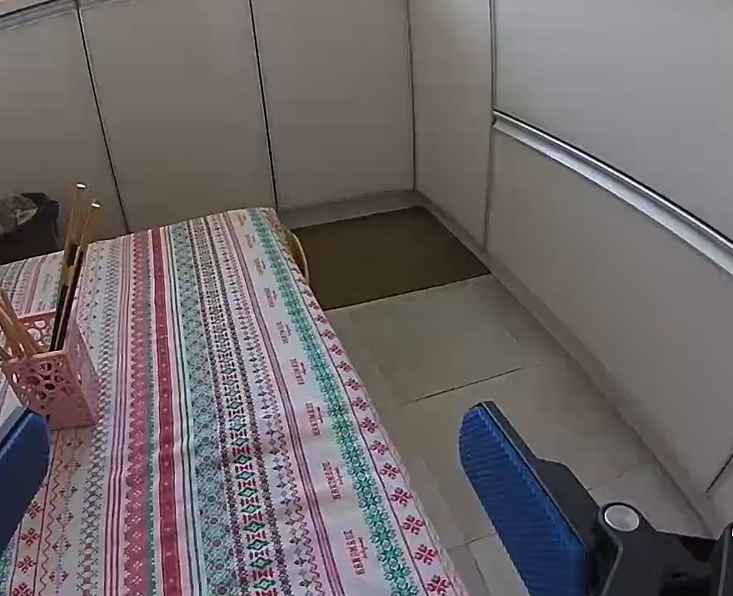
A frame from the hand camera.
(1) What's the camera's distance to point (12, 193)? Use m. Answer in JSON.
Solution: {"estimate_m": 1.040}
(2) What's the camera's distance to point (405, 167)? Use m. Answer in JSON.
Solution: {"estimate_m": 1.402}
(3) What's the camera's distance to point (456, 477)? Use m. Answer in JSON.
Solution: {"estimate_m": 0.764}
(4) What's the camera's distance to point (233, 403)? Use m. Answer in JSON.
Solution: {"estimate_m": 0.473}
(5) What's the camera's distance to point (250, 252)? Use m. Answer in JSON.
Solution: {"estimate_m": 0.705}
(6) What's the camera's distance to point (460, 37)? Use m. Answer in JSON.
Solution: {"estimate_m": 0.989}
